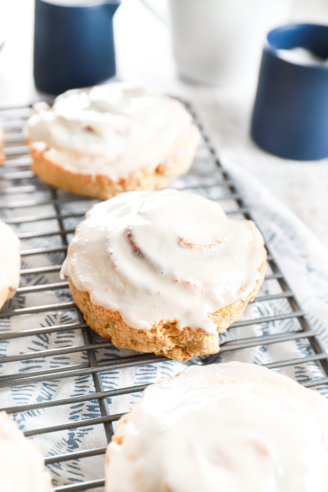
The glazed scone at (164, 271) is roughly 9.0 centimetres across.
